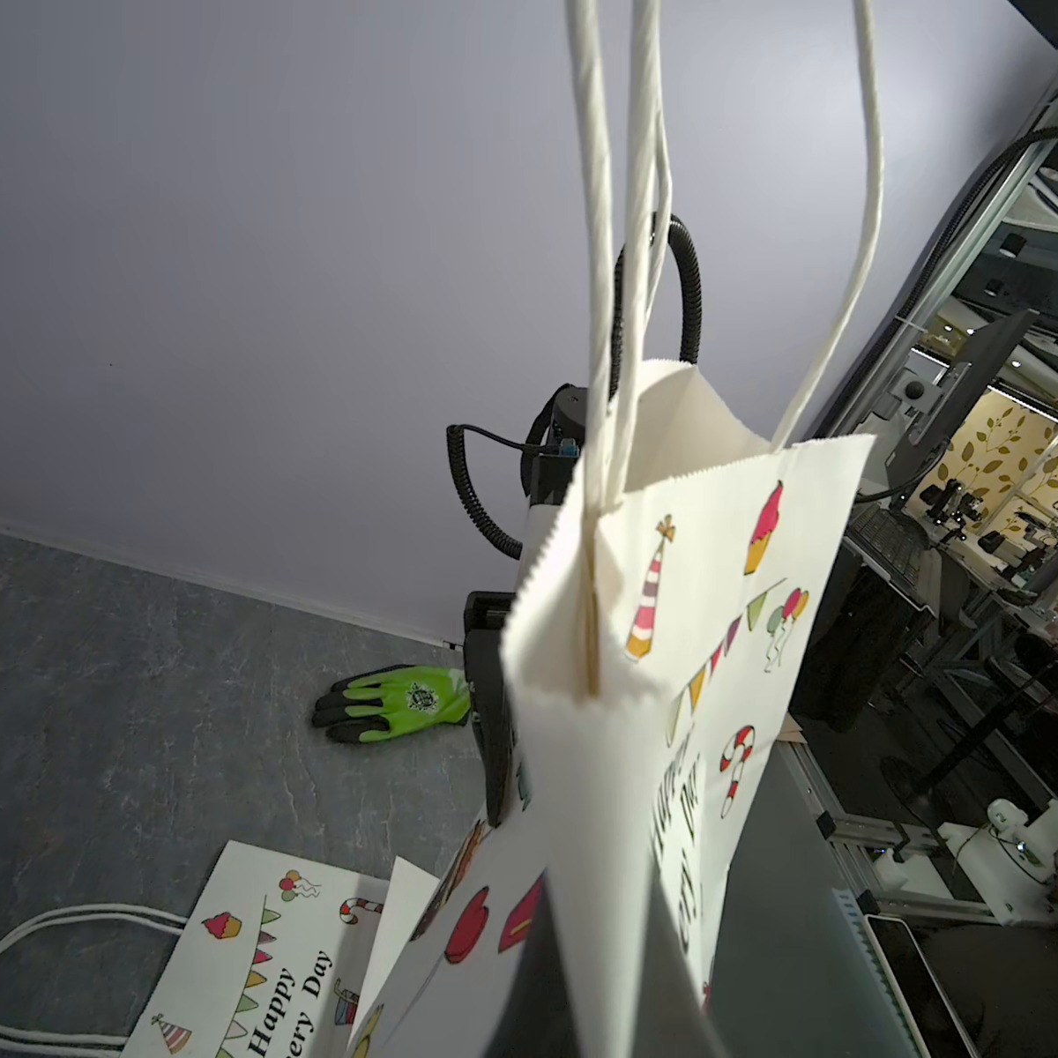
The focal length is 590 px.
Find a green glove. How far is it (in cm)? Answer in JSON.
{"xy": [386, 703], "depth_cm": 68.1}
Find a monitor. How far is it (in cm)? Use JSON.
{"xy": [992, 343], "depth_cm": 67.8}
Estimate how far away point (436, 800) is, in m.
0.639
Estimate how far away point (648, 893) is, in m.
0.076
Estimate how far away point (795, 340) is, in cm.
76.1
